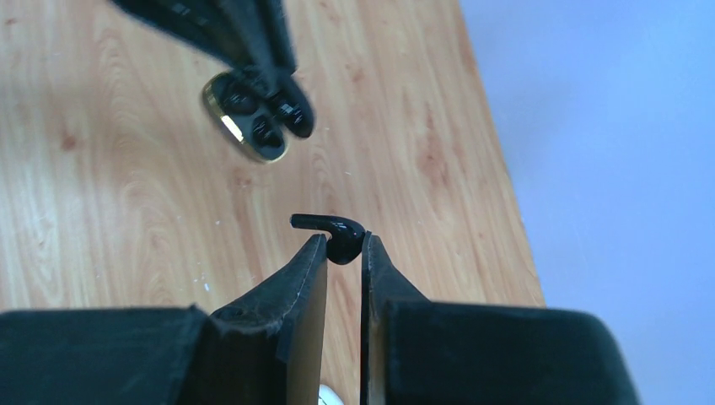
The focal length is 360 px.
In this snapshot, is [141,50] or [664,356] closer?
[141,50]

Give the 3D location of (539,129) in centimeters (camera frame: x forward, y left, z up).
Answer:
(54.8, -28.2, 10.8)

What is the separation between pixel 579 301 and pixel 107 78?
2.245 ft

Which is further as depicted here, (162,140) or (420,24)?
(420,24)

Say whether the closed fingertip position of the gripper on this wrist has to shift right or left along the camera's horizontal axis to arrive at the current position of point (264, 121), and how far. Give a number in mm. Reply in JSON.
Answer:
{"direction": "left", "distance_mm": 42}

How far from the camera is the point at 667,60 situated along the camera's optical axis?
401mm

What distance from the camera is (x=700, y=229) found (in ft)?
1.320

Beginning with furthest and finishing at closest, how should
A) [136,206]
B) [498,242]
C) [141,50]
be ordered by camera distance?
[498,242], [141,50], [136,206]

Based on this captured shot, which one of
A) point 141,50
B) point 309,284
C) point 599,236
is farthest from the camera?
point 599,236

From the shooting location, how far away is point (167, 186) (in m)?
0.389

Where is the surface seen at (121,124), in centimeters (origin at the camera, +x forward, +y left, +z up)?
(38.1, 24.7, 8.1)

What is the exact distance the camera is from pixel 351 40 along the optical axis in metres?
0.525

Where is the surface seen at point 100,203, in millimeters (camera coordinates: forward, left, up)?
(361, 255, -3)

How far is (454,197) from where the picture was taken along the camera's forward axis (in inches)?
21.74

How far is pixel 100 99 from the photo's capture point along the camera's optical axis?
1.238 ft

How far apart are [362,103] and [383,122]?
4.0 cm

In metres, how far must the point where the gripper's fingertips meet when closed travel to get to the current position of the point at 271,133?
0.080

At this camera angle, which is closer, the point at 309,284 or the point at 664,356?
the point at 309,284

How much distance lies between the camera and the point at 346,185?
48.0 centimetres

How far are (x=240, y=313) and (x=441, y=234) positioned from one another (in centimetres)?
48.4

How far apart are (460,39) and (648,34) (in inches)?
10.84

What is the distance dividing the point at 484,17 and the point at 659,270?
449 millimetres

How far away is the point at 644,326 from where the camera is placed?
1.539ft

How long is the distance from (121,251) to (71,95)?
169mm

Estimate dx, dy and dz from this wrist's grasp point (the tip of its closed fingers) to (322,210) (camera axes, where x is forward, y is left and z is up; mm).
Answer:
(310, 34, 5)

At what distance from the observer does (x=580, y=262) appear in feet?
1.735

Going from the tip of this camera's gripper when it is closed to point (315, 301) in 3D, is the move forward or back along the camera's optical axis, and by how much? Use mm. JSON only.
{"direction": "back", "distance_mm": 69}
